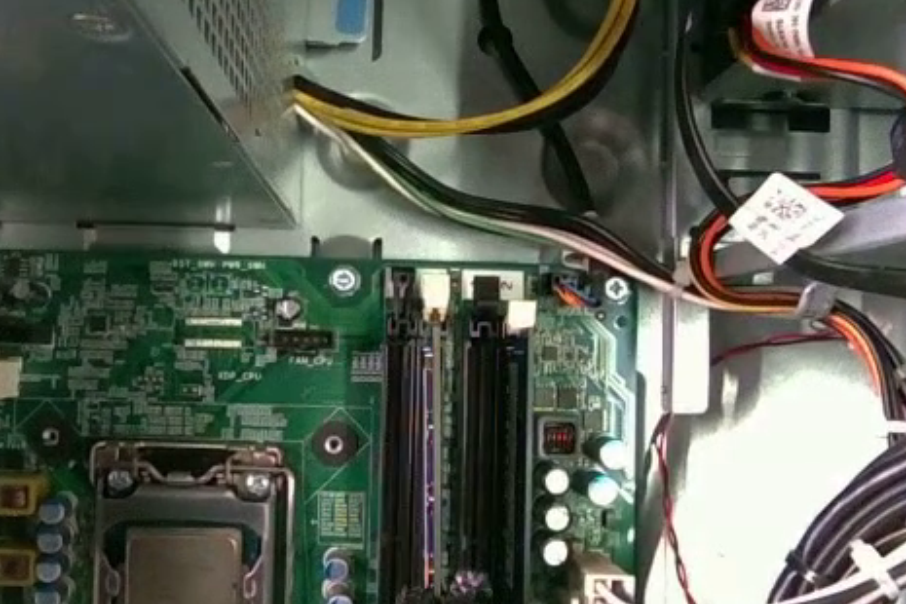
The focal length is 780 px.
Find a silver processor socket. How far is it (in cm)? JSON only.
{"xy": [184, 579], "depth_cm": 19.8}
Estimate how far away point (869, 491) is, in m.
0.16
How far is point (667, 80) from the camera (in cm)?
21.7
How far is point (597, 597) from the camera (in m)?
0.18
